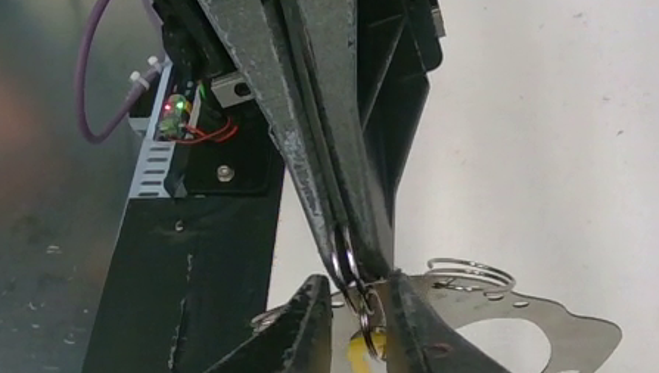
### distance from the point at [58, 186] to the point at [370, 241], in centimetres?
It's about 45.6 centimetres.

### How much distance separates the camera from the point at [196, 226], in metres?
Its depth is about 0.505 metres.

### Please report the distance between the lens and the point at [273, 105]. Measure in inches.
About 6.2 inches.

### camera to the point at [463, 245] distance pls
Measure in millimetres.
The camera is 468 millimetres from the point at [463, 245].

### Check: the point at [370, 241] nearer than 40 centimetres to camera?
yep

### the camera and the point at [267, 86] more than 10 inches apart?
nope

